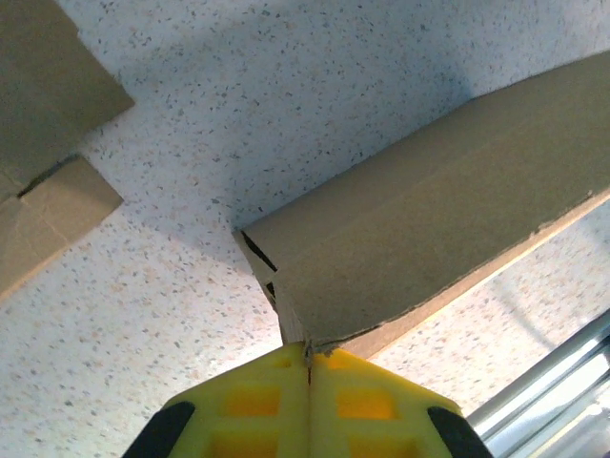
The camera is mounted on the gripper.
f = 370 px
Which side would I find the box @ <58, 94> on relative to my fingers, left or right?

left

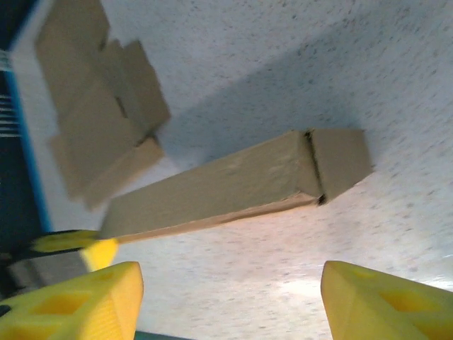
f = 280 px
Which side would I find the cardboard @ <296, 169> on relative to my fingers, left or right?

right

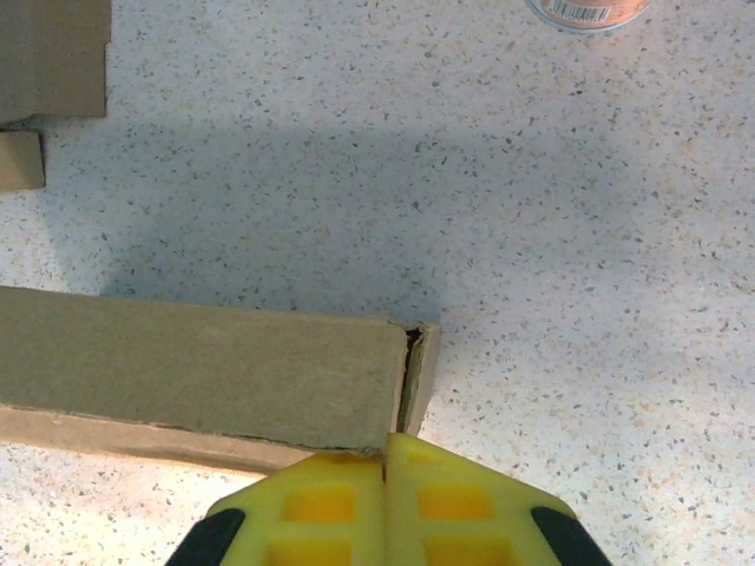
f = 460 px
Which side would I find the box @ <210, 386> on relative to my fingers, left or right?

left

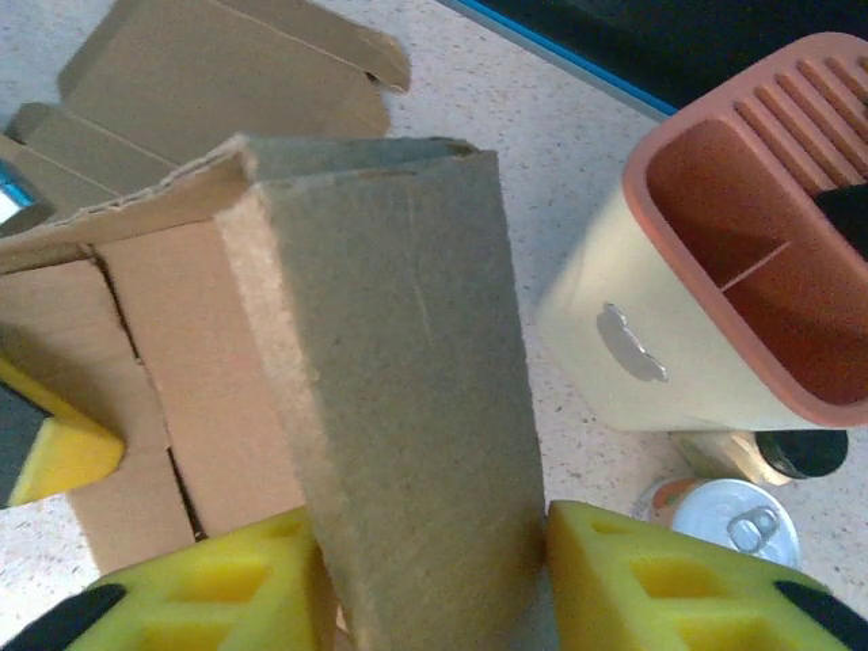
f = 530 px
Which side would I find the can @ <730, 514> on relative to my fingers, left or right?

right

